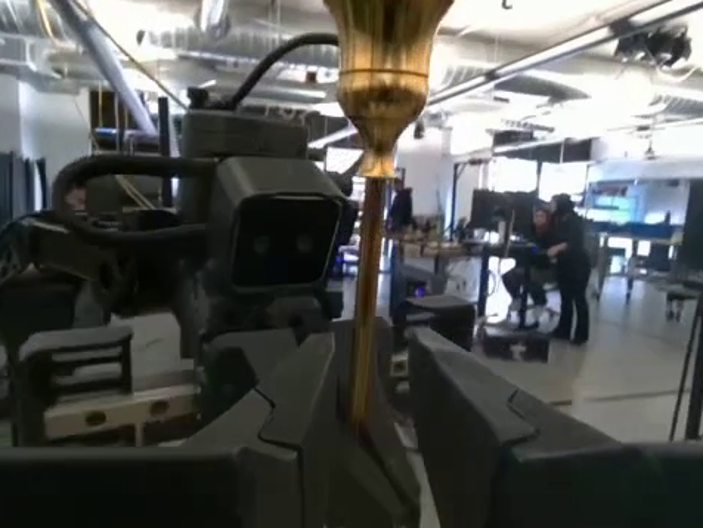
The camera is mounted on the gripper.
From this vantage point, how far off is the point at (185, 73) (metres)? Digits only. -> 4.964
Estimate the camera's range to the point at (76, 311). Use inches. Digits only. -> 19.1
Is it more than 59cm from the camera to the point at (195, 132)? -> No
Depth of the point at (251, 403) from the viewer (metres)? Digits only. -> 0.067
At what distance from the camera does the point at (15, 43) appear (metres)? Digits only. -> 4.538
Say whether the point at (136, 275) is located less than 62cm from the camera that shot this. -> Yes
